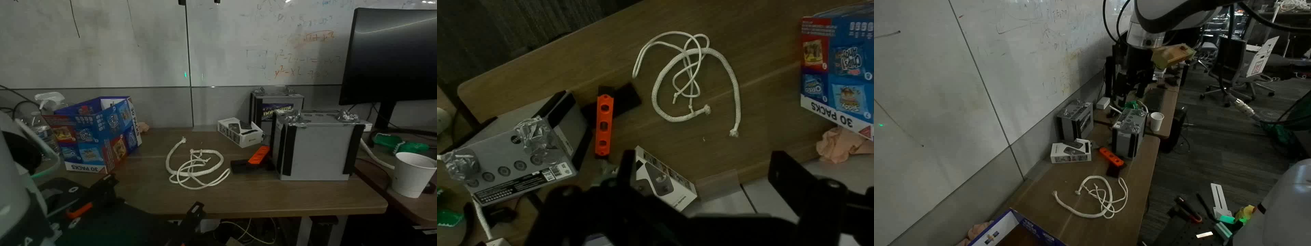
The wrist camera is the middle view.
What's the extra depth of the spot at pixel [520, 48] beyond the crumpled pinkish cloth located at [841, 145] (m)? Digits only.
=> 0.548
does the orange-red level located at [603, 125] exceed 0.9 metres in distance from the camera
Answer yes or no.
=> no
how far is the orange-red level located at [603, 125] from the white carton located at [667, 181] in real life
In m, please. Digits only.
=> 0.245
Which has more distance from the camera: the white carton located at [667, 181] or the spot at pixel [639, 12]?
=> white carton located at [667, 181]
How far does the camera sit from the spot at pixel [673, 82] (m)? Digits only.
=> 0.668
